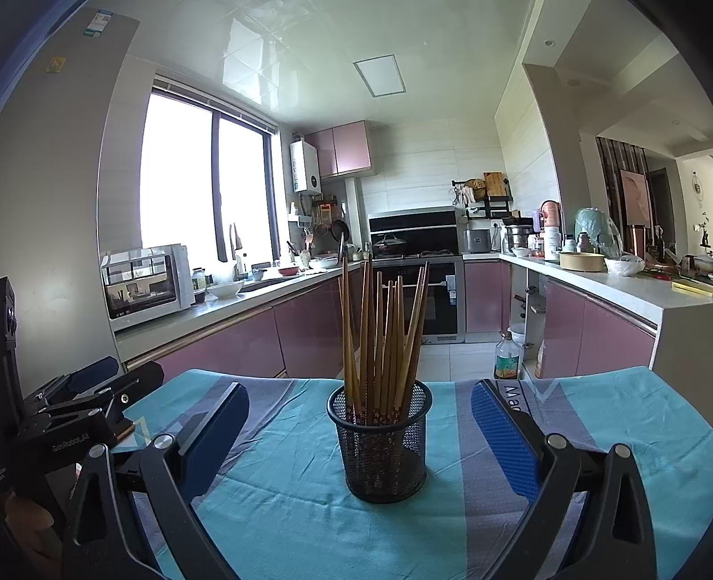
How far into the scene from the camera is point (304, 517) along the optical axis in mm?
193

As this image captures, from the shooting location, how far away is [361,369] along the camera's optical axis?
0.258 meters

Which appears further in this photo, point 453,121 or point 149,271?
point 453,121

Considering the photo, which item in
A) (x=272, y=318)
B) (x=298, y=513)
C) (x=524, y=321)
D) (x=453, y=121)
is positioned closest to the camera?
(x=298, y=513)

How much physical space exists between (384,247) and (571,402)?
2.332 meters

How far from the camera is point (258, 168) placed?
2172 mm

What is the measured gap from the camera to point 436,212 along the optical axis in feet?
8.451

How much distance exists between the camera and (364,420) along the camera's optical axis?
0.245m

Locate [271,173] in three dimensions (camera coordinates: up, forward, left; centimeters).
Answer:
(128.1, 228.2, 82.8)

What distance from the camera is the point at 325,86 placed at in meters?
1.648

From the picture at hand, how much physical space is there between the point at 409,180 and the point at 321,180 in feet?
3.102

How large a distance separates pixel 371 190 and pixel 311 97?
4.111 ft

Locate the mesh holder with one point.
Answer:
(381, 446)

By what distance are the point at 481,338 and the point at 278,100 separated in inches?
108.39

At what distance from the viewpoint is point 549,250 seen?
1385mm

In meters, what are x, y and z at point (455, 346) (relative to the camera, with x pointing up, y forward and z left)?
(-0.337, 2.343, -0.875)

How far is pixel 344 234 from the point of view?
2720 millimetres

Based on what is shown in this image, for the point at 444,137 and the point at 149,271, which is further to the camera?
the point at 444,137

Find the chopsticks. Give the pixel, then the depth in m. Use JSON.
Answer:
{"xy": [383, 339], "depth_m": 0.273}

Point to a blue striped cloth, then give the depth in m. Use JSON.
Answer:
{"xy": [285, 500], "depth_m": 0.214}
